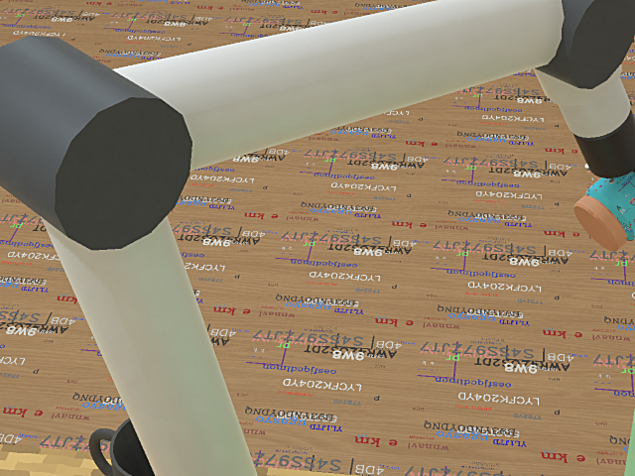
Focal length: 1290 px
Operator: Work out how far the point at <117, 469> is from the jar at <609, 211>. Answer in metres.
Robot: about 0.50m
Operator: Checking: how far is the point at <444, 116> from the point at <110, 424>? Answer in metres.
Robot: about 1.29m
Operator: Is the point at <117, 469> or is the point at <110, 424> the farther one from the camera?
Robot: the point at <110, 424>
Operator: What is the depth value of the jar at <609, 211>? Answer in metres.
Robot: about 1.19m
